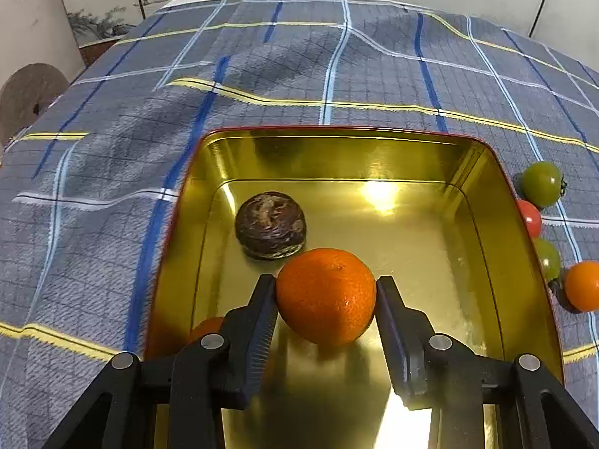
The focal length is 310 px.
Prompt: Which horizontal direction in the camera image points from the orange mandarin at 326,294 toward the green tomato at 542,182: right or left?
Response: right

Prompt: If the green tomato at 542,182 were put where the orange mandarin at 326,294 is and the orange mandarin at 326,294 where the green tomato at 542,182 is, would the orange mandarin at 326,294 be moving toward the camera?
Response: no

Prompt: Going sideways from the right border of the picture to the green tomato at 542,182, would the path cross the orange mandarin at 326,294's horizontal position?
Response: no

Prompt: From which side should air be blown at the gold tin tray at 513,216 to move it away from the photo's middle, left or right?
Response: left

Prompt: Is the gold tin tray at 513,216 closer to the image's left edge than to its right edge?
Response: no

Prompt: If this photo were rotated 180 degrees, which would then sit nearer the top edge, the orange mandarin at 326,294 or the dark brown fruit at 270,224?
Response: the orange mandarin

